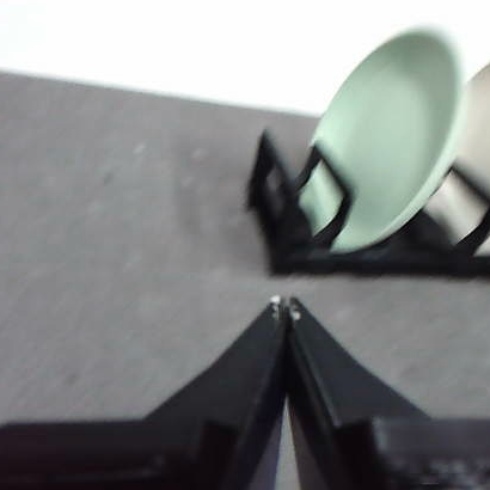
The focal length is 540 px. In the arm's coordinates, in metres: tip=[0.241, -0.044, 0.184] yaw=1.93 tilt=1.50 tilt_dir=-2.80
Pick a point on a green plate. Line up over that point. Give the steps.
Green plate: pixel (393, 134)
Going straight down, the gripper lands: below the image
Offset right in the image: about 0.109 m
Offset up in the image: about 0.356 m
Image right, in the arm's axes = (cos(yaw), sin(yaw)) = (cos(1.93), sin(1.93)) = (-0.352, 0.936)
Image up, in the arm's axes = (-sin(yaw), cos(yaw)) = (-0.936, -0.352)
Move = offset right * image right + offset up * image up = 0.109 * (-0.352, 0.936) + 0.356 * (-0.936, -0.352) = (-0.372, -0.023) m
New position = tip + move = (0.241, -0.044) + (-0.372, -0.023) = (-0.131, -0.067) m
Distance to move = sqrt((-0.372)^2 + (-0.023)^2) = 0.373 m
Lined up before the move (within 0.02 m)? 0.373 >= 0.02, so no
